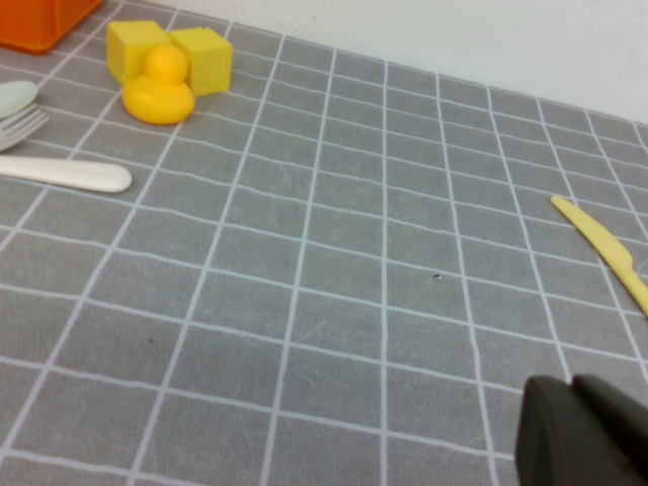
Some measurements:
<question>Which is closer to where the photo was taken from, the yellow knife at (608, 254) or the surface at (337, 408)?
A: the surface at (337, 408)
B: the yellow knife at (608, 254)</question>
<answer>A</answer>
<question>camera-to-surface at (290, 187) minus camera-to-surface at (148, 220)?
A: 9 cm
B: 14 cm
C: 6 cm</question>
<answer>C</answer>
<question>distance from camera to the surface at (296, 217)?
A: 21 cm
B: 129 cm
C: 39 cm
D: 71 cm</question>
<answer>C</answer>
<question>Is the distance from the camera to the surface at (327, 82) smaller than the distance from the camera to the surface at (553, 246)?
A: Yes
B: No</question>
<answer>B</answer>
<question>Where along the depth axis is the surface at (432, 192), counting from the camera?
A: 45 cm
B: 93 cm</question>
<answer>A</answer>
